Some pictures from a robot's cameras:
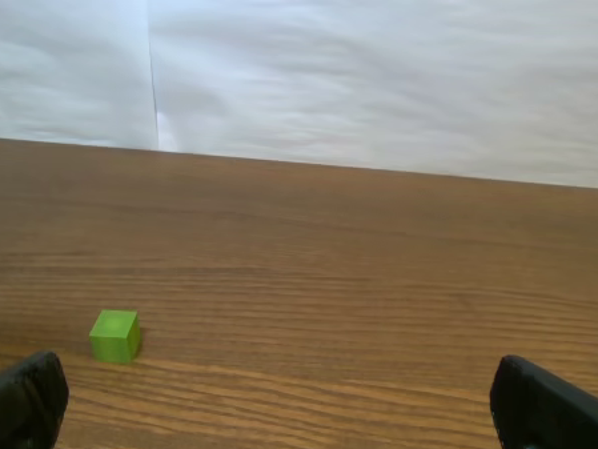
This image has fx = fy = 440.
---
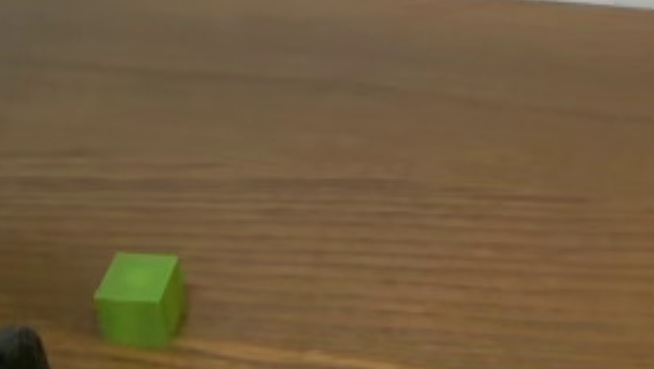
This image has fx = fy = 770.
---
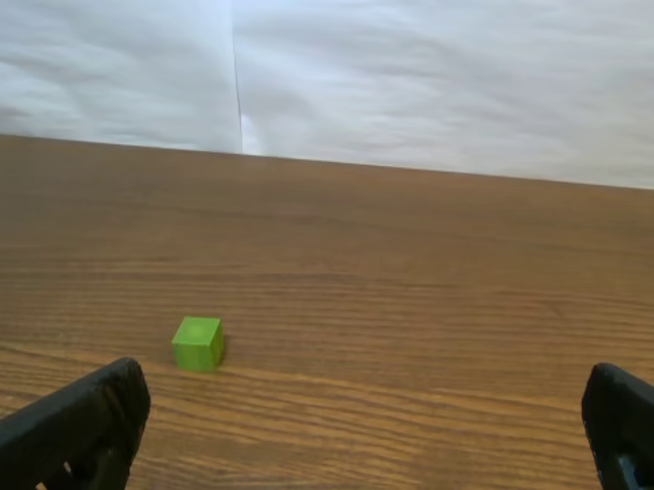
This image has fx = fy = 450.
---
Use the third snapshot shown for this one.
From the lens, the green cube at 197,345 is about 30 cm away.
